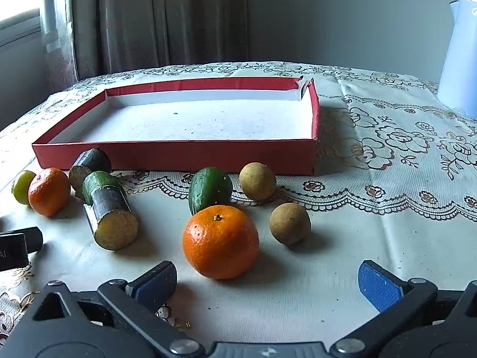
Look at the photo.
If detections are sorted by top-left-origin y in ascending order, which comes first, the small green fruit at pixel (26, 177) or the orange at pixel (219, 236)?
the small green fruit

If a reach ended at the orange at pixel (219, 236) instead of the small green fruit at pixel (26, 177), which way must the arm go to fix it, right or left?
left

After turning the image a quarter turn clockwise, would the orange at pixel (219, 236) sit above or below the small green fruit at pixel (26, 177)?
below

